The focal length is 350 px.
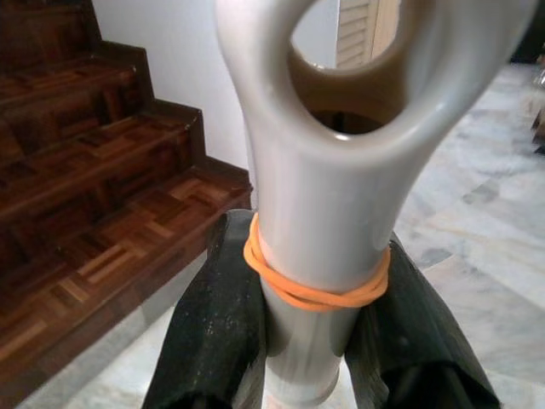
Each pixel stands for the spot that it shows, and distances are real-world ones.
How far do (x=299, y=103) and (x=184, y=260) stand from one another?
0.950m

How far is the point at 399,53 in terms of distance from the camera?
6.9cm

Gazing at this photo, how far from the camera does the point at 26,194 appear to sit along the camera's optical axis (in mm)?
841

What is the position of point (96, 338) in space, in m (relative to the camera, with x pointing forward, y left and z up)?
(0.801, 0.413, -0.318)

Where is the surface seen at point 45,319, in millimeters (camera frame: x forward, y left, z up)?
(761, 504, -261)

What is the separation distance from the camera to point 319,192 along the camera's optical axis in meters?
0.066

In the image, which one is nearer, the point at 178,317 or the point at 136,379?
the point at 178,317

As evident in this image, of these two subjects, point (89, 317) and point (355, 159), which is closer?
point (355, 159)

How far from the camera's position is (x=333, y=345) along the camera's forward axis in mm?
73

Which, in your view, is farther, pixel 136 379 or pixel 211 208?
pixel 211 208

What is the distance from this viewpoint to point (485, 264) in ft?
3.525

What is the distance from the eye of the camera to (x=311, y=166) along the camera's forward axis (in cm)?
6.3

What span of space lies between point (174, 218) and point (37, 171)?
14.54 inches

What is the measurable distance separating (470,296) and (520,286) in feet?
0.538

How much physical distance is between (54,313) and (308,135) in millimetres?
904

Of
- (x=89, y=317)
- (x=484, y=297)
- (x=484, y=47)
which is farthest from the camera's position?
(x=484, y=297)

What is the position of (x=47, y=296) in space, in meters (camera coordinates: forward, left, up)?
(0.799, 0.526, -0.219)

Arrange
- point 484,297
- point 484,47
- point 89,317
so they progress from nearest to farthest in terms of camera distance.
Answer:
point 484,47, point 89,317, point 484,297

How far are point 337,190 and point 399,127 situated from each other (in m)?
0.015

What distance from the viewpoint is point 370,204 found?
2.63 inches

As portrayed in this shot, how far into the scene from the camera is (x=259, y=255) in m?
0.063

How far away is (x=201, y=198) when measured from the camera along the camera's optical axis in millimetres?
1084
